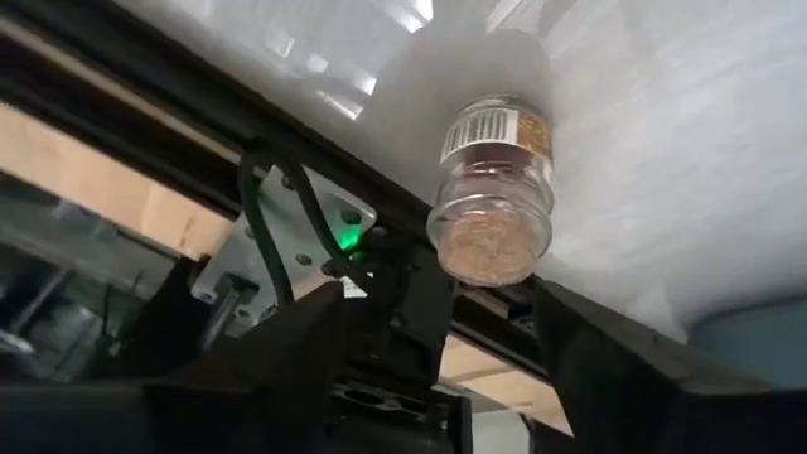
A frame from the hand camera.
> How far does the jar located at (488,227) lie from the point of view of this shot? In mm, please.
About 119mm
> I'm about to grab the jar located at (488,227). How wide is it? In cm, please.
About 3.5cm
